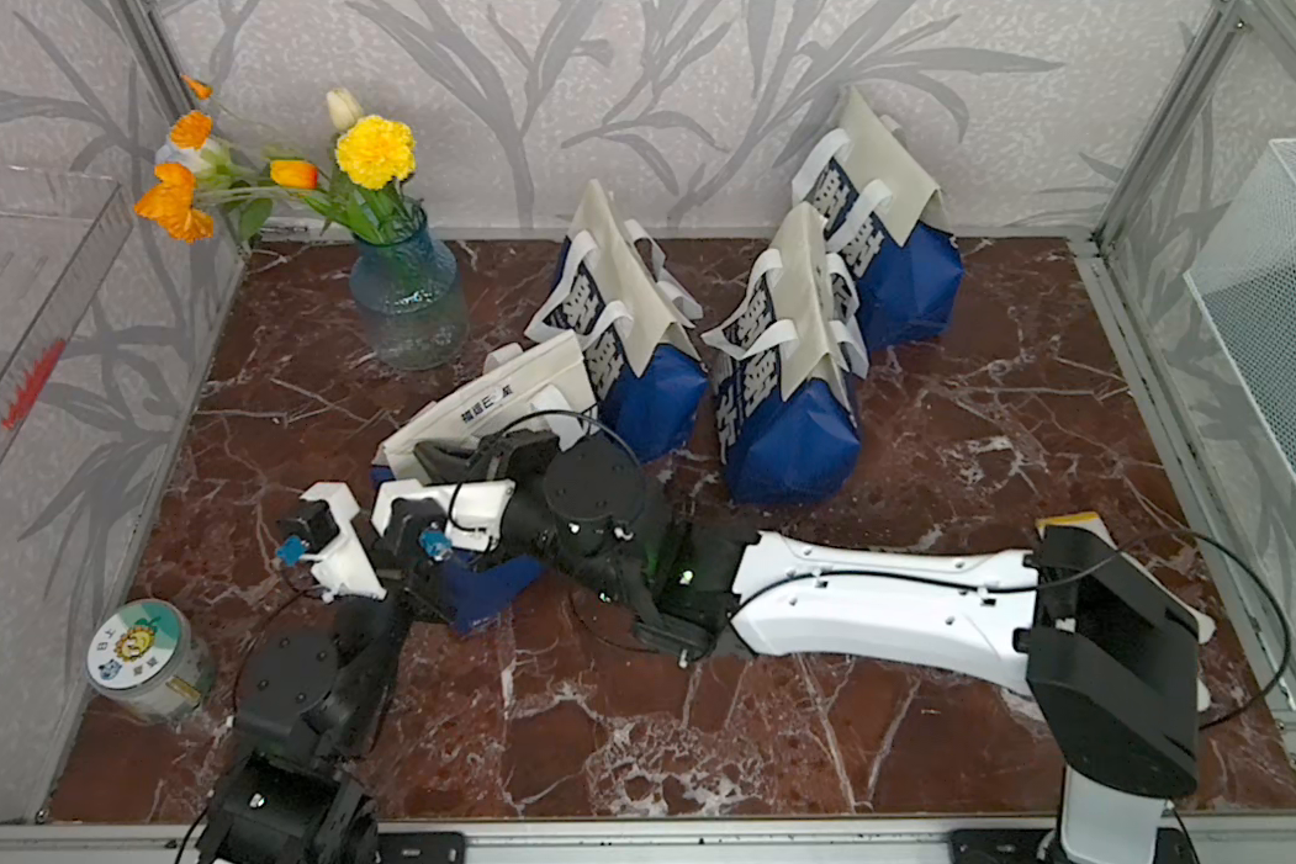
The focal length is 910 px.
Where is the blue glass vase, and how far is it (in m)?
(408, 303), 1.010 m
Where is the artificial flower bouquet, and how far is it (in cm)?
(197, 174), 93.2 cm
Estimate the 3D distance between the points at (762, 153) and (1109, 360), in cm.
49.8
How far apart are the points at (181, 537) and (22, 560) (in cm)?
14.5
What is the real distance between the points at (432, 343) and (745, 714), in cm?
55.0
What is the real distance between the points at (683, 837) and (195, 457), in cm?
65.0
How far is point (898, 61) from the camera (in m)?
1.071
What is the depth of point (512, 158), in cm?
118.5
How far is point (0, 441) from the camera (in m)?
0.654
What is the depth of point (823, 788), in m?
0.801
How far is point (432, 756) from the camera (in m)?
0.818
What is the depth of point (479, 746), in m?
0.825
